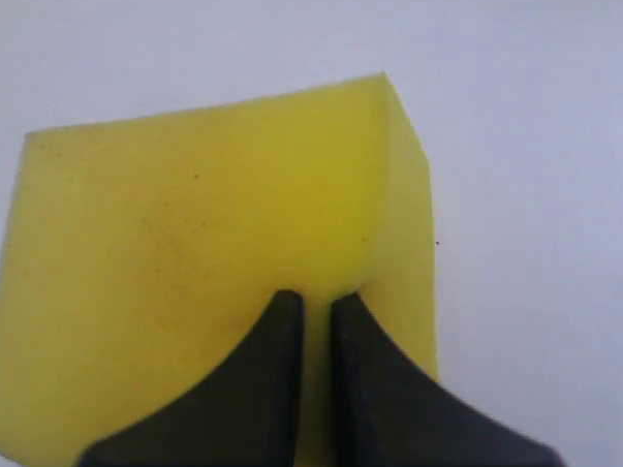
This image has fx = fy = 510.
Camera-to-point <455, 214> range?
A. 32.6 cm B. 18.3 cm
Answer: B.
Tell me the distance from the camera to point <516, 153>.
A. 32.5 cm B. 18.3 cm
Answer: B.
At what distance from the camera does point <165, 157> appear?
A. 10.4 cm B. 25.1 cm C. 16.1 cm D. 6.7 cm
Answer: C.
how far is it point <165, 157> to point <91, 104>
A. 6.4 cm B. 3.7 cm C. 11.3 cm D. 2.1 cm
Answer: C.
